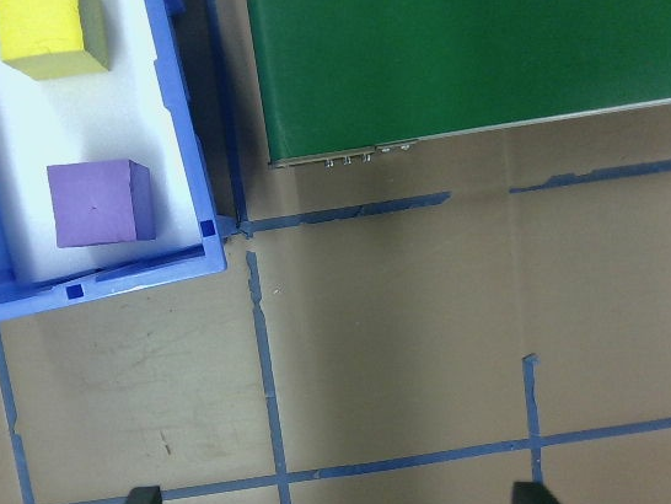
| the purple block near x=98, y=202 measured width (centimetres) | 7.4 |
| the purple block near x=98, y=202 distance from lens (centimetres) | 41.1 |
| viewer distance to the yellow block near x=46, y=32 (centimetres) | 40.0 |
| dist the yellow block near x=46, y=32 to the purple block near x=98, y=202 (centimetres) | 12.3 |
